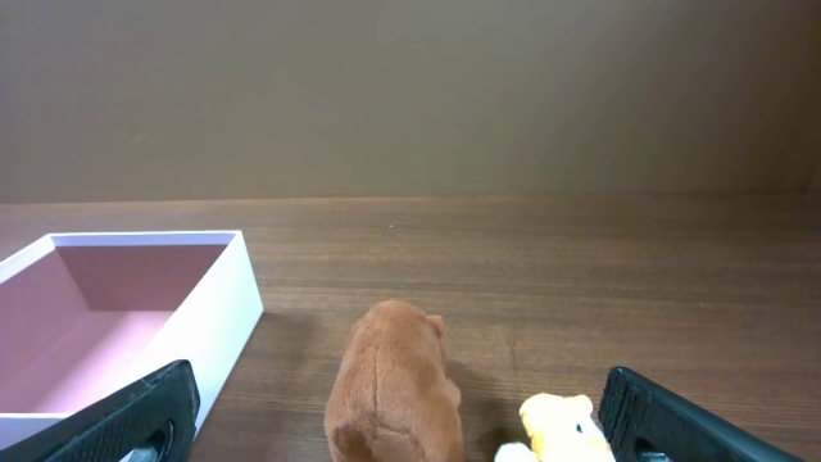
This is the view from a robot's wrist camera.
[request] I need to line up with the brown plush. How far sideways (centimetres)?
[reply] 0.7cm left.
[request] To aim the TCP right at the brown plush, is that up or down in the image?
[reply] Down.
